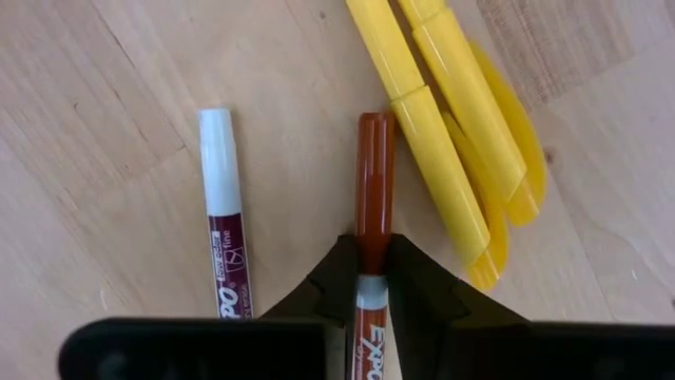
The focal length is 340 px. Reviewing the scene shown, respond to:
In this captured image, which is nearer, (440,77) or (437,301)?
(437,301)

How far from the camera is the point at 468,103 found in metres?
0.088

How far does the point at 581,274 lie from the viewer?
11.0cm

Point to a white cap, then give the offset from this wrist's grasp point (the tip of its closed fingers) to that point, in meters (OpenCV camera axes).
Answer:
(219, 164), offset (-0.043, -0.027, -0.015)

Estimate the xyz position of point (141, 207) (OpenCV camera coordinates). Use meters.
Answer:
(-0.062, 0.004, 0.105)

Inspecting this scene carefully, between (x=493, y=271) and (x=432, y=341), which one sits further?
(x=493, y=271)

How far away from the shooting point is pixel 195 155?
0.102 meters

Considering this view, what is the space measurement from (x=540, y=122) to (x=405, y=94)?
0.044 m

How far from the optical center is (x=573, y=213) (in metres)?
0.105

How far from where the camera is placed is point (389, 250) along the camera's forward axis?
0.099 meters

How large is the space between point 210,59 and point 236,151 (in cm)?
2.7

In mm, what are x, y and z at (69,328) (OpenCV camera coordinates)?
(-92, 46, 114)

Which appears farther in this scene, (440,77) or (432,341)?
(440,77)

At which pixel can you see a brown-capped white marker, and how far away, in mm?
[375, 181], 93 mm

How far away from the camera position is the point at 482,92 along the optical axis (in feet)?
0.286

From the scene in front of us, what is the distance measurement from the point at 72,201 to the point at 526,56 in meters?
0.143

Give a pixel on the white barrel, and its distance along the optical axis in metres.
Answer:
[371, 292], 0.098 metres

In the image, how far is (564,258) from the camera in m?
0.108

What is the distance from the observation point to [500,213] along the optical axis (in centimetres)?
9.8

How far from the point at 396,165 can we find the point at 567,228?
0.059 meters
